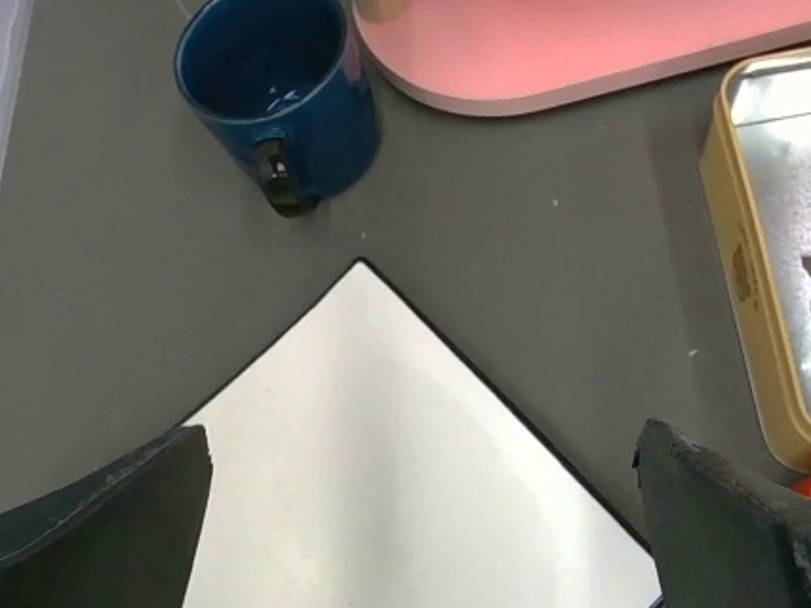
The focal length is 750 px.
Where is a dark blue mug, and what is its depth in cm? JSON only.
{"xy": [273, 79], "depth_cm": 41.9}
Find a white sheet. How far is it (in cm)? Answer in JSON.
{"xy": [408, 584], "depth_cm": 33.1}
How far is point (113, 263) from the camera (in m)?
0.438
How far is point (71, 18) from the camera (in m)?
0.517
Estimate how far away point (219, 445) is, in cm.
37.2
